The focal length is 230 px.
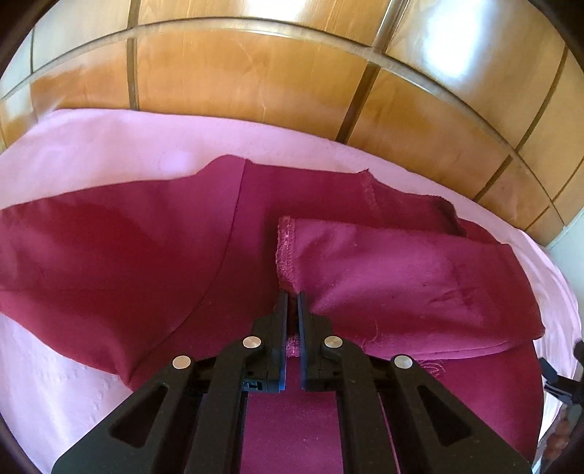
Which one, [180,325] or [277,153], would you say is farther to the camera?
[277,153]

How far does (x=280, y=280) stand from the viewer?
127mm

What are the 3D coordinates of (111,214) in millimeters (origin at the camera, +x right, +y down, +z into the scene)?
(-128, -21, 121)

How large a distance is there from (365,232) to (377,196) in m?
0.075

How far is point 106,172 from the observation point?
0.165 metres

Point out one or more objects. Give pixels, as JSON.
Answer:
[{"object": "pink sheet", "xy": [91, 146]}]

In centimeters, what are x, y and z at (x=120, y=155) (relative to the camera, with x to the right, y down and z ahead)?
(-19.2, -9.9, 18.4)

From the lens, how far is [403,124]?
30.8 cm

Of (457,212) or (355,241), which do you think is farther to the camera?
(457,212)

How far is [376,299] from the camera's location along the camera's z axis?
0.431 ft

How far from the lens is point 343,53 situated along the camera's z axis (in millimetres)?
228

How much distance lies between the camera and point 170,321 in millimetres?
97

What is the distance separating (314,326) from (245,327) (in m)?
0.038

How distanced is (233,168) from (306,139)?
0.174m

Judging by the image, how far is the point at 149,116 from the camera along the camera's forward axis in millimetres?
248

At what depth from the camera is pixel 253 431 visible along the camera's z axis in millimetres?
77

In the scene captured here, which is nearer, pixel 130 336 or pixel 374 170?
pixel 130 336

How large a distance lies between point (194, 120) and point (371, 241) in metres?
0.279
